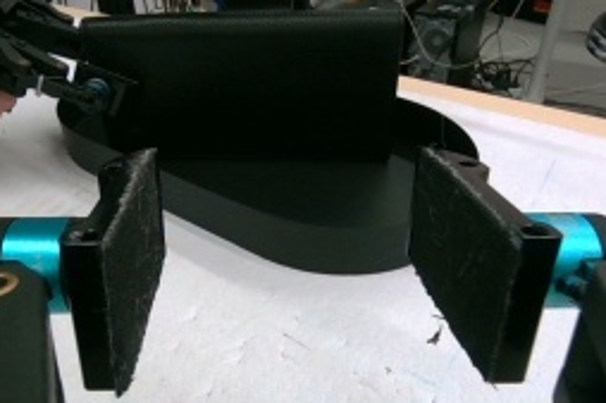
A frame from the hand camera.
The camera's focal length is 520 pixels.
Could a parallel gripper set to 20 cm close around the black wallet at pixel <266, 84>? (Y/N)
Y
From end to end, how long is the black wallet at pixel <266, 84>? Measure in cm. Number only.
16.1
